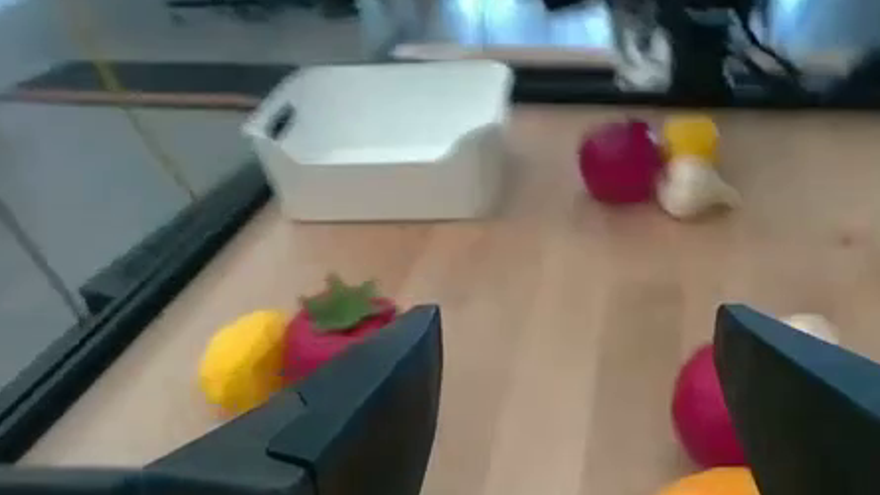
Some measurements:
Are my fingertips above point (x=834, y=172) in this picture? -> No.
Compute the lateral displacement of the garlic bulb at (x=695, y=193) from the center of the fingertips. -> 11.4 cm to the right.
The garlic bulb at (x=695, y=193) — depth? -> 48.2 cm.
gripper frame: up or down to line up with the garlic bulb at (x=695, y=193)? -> Down.
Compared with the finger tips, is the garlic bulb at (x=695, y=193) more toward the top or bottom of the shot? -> Top.
